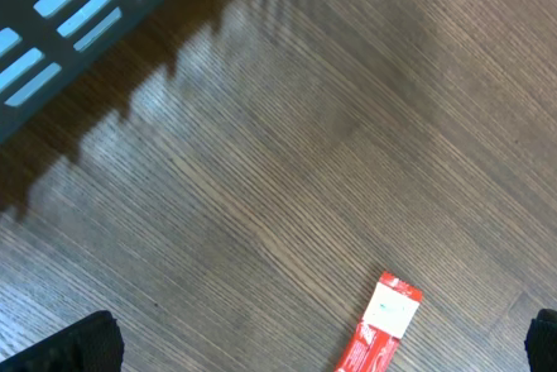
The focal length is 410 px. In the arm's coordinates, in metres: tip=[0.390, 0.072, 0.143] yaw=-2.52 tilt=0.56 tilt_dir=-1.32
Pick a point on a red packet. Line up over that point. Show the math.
Red packet: at (394, 303)
Where the gripper would land: (267, 259)
Offset right in the image ≈ 0.081 m
Offset up in the image ≈ -0.028 m
Image right, in the arm's axes = (cos(yaw), sin(yaw)) = (cos(-2.52), sin(-2.52)) = (-0.813, -0.582)
Image up, in the arm's axes = (-sin(yaw), cos(yaw)) = (0.582, -0.813)
Move = offset right * image right + offset up * image up = 0.081 * (-0.813, -0.582) + (-0.028) * (0.582, -0.813) = (-0.082, -0.024) m
Goal = tip + move = (0.390, 0.072) + (-0.082, -0.024) = (0.308, 0.048) m
Distance to move = sqrt((-0.082)^2 + (-0.024)^2) = 0.085 m
Lined up before moving (within 0.02 m)? 0.085 >= 0.02, so no
